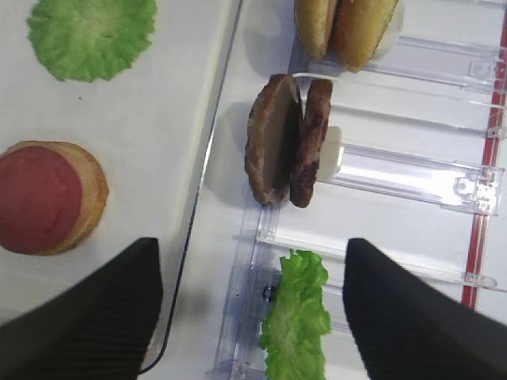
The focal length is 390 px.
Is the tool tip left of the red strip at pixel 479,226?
Yes.

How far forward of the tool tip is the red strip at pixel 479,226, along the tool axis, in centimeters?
Around 16.7 cm.

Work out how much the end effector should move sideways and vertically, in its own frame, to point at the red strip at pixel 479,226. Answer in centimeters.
17.9 cm right; 8.1 cm down.

